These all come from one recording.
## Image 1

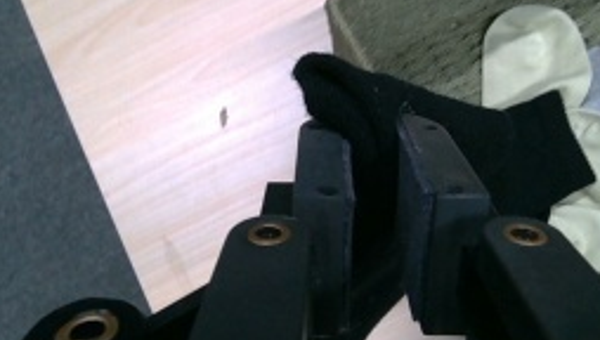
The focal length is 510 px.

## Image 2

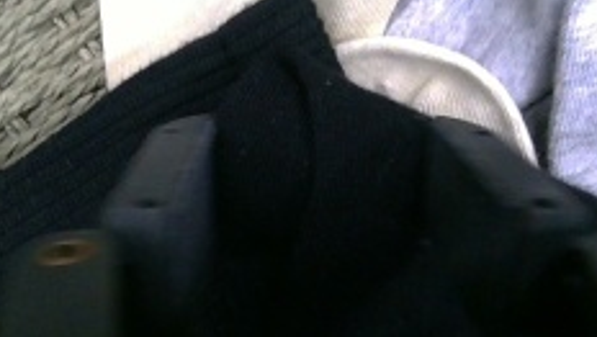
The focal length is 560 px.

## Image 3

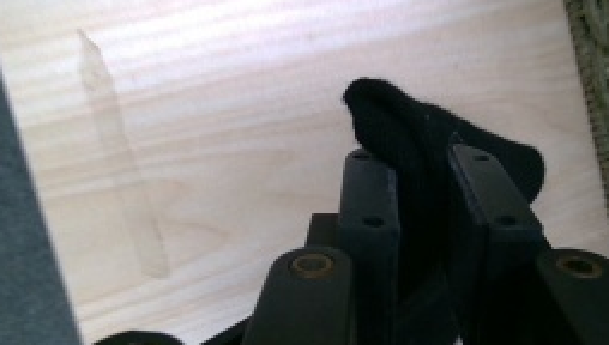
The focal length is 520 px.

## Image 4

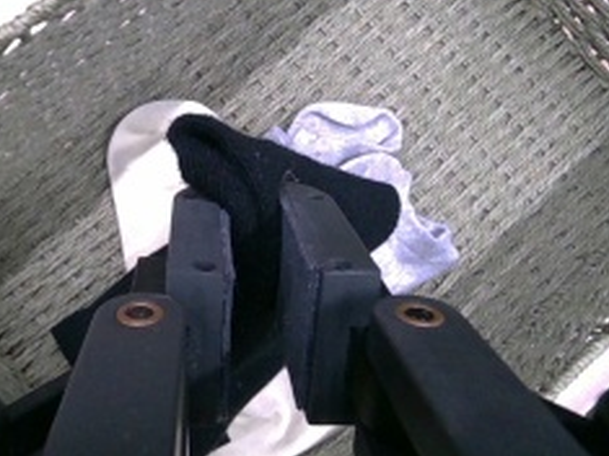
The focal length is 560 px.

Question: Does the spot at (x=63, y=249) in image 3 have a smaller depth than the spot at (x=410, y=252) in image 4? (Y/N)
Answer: Y

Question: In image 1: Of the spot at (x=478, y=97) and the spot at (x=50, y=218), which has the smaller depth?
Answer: spot at (x=478, y=97)

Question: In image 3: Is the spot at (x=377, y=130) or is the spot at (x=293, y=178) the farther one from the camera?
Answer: spot at (x=293, y=178)

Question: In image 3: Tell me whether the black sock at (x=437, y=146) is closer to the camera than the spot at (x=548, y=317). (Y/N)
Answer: N

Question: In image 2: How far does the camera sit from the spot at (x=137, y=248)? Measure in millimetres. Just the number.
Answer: 72

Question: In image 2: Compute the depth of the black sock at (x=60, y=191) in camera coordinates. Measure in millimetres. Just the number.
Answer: 105

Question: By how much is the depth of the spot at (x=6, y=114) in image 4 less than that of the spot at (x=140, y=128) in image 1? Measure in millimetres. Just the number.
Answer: 182

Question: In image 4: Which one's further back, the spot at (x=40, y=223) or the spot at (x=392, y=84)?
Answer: spot at (x=392, y=84)

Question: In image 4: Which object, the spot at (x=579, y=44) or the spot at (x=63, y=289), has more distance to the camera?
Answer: spot at (x=579, y=44)

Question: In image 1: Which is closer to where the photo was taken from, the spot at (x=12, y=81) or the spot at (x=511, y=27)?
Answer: spot at (x=511, y=27)

